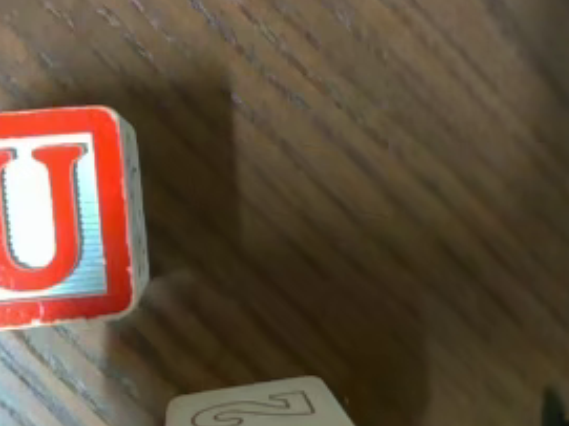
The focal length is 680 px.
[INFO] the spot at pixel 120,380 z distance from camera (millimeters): 126
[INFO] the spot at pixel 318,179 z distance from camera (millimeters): 129
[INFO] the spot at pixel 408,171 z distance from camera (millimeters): 131
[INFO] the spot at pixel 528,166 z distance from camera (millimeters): 135
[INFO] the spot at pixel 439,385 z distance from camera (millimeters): 135
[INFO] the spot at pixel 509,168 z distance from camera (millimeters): 134
